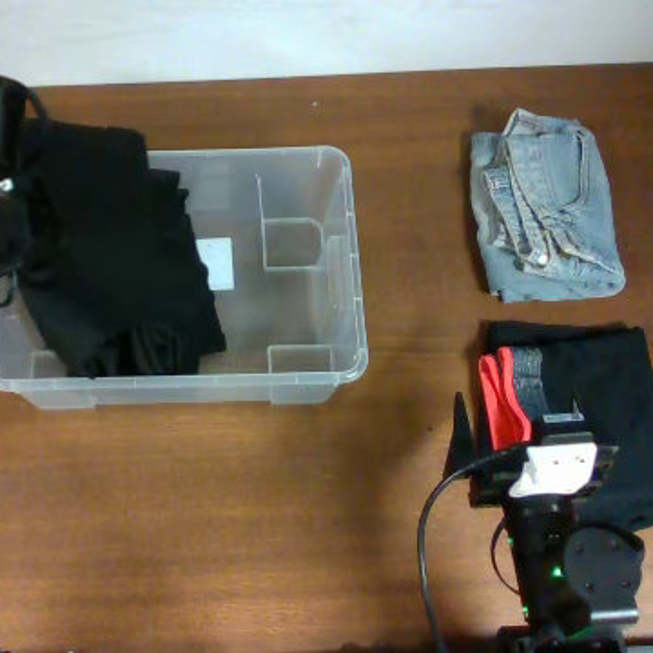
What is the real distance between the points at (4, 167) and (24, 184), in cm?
9.3
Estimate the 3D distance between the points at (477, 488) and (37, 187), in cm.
44.9
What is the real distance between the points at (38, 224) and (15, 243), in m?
0.051
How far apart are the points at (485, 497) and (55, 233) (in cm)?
43.9
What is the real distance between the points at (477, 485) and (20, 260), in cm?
42.9
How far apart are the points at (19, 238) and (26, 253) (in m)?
0.040
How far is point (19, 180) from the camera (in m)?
0.666
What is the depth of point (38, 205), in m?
0.668
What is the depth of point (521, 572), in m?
0.688
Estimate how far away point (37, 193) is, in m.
0.667
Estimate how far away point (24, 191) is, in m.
0.666
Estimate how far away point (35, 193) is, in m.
0.667
